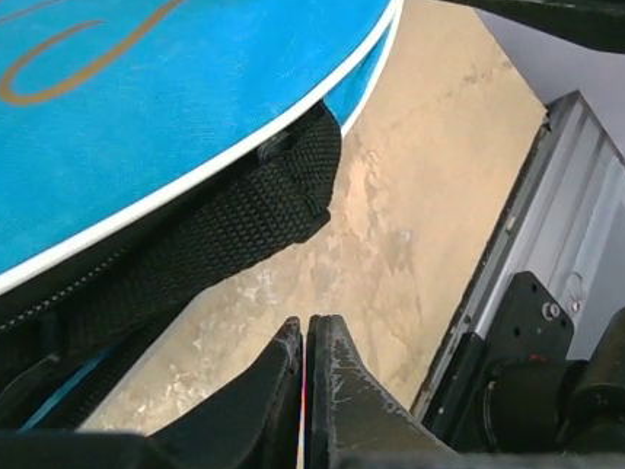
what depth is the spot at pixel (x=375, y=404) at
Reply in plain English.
3.6 inches, roughly.
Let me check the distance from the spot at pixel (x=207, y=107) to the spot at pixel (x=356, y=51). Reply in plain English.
About 1.8 inches, straight-line.
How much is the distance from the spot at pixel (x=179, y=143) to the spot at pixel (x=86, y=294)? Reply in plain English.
About 1.5 inches.
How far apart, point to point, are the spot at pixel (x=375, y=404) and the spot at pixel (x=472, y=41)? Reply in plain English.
Best guess: 17.5 inches.
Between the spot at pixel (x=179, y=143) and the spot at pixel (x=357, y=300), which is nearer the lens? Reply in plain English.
Should be the spot at pixel (x=179, y=143).
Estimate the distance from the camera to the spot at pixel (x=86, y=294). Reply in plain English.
It's 5.4 inches away.
